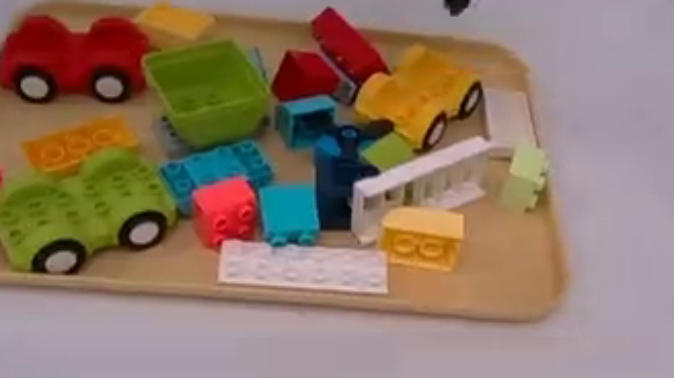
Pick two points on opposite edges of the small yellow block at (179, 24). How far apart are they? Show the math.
Physical size ≈ 5.2 cm
Edges: (138, 24), (212, 24)
Size in the image = 212 − 138 = 74 px
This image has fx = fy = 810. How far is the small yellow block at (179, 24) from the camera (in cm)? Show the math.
Depth = focal length × physical size / size in the image = 810 × 5.2 / 74 = 56.9 cm
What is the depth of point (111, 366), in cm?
42.1
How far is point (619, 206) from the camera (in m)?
0.55
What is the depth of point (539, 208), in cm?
53.2
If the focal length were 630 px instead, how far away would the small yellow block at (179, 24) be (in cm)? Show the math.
Depth = focal length × physical size / size in the image = 630 × 5.2 / 74 = 44.3 cm
